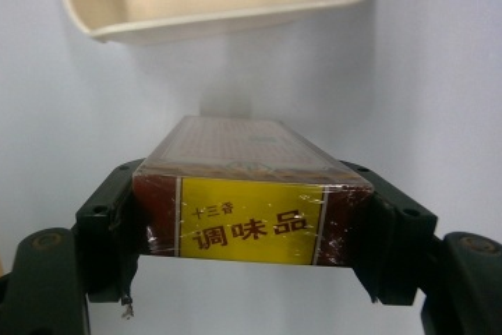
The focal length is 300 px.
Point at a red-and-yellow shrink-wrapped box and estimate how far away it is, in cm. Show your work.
Position in the image: (247, 197)
Opposite edges: (134, 182), (369, 198)
Size in pixels = sqrt((369 - 134)^2 + (198 - 182)^2) = 236 px
Actual size: about 5.6 cm
Depth = focal length * actual size / size in pixels = 300 * 5.6 / 236 = 7.1 cm
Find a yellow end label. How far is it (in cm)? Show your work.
Position in the image: (248, 219)
Opposite edges: (181, 216), (318, 225)
Size in pixels = sqrt((318 - 181)^2 + (225 - 216)^2) = 137 px
Actual size: about 3.2 cm
Depth = focal length * actual size / size in pixels = 300 * 3.2 / 137 = 7.0 cm
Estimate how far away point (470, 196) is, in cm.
23.3
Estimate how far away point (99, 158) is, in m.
0.226
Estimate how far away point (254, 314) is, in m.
0.263
